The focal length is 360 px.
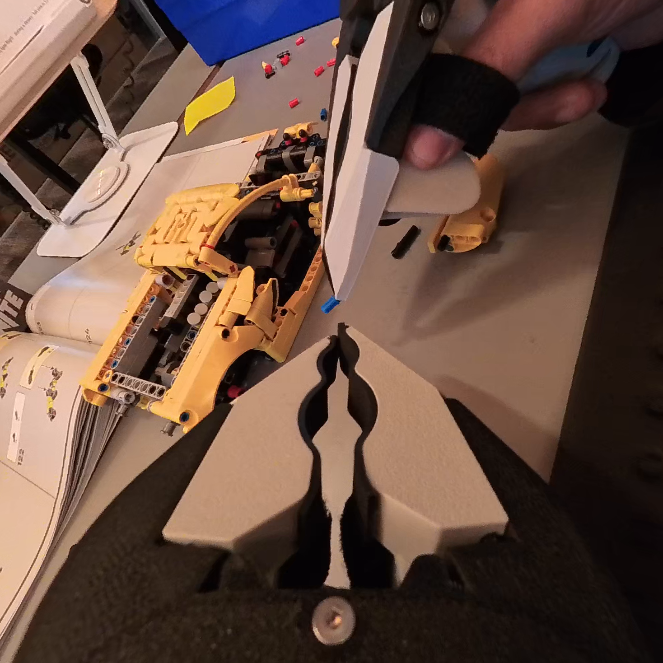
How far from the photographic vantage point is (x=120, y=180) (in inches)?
19.69

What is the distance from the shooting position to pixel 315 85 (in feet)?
1.314

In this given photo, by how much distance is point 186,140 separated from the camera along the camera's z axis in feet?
1.596

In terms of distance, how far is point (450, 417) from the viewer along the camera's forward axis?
0.288 ft

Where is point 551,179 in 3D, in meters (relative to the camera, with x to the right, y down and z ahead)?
(0.124, -0.083, 0.209)

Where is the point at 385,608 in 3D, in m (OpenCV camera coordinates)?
(0.008, 0.039, 0.047)

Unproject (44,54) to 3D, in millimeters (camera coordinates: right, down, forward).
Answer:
(-265, -253, 376)

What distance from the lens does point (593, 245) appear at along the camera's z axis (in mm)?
178

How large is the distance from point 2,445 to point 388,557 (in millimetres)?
329

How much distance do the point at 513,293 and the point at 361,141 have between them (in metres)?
0.106

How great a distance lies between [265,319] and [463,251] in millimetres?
117

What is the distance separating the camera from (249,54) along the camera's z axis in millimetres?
535

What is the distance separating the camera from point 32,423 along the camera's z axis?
27.5 cm

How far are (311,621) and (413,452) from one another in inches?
1.59

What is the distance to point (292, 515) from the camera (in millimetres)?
65

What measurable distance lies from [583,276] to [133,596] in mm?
203

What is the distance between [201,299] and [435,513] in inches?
7.89

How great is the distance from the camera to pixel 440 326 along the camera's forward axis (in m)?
0.193
